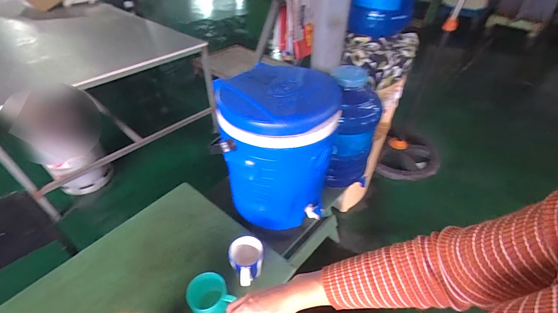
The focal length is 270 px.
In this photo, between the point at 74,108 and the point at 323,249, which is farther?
the point at 74,108

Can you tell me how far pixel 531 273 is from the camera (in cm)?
23.8

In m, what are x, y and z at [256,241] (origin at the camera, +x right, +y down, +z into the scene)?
(-0.058, 0.222, 0.711)

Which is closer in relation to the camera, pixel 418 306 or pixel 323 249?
pixel 418 306

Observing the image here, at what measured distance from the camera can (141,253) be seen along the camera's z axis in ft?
2.468

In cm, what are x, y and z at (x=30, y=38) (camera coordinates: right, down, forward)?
(-192.4, -91.6, 209.9)

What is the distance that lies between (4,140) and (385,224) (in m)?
2.445

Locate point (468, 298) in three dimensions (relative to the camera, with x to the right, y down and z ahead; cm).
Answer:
(21.4, 16.1, 30.7)

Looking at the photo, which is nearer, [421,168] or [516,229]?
[516,229]

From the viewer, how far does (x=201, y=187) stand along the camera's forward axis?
2.089 m

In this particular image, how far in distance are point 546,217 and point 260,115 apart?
47.2 centimetres

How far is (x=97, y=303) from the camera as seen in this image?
0.668 m

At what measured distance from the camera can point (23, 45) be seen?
81.56 inches

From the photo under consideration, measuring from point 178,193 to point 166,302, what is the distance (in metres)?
0.352

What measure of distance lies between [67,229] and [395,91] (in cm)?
194.5

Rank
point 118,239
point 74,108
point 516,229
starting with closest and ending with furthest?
1. point 516,229
2. point 118,239
3. point 74,108

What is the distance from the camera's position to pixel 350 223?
5.264 ft

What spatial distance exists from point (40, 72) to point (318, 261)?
188.9 cm

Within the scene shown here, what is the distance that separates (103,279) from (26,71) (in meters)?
1.554

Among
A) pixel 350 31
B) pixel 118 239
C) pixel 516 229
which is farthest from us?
pixel 350 31

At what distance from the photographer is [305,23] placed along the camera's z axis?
89.52 inches

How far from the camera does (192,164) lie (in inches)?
79.65

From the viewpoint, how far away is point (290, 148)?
61.2 cm
